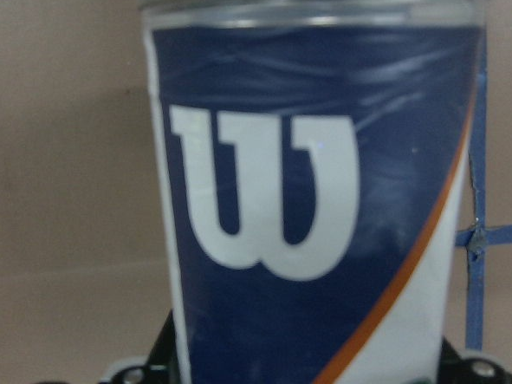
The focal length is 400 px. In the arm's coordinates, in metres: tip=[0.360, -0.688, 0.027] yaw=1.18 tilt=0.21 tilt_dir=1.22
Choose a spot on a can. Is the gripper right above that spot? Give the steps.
Can: at (311, 91)
Where the gripper would land: (276, 297)
Offset right in the picture ≈ -0.005 m (measured in the arm's xy plane; from this camera angle, the point appears right of the landing spot)
Offset up in the picture ≈ 0.086 m
Picture right, in the arm's axes = (cos(yaw), sin(yaw)) = (cos(1.18), sin(1.18)) = (0.381, 0.925)
Picture up, in the arm's axes = (-sin(yaw), cos(yaw)) = (-0.925, 0.381)
Move = offset right · picture right + offset up · picture up = -0.005 · (0.381, 0.925) + 0.086 · (-0.925, 0.381) = (-0.081, 0.028) m
Target = tip + move = (0.360, -0.688) + (-0.081, 0.028) = (0.279, -0.660) m
Distance to move = √((-0.081)² + 0.028²) = 0.086 m
Lined up (within 0.02 m)? 0.086 ≥ 0.02, so no
